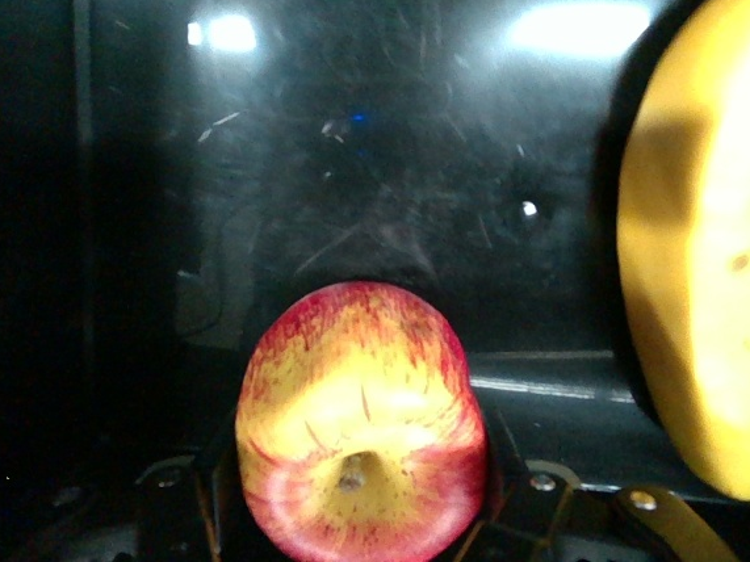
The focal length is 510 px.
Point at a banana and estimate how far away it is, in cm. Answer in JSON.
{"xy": [729, 99], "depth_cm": 13.0}
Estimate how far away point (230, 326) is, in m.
0.182
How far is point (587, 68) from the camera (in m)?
0.161
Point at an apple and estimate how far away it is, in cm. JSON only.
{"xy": [361, 433], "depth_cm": 11.5}
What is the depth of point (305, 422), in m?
0.114
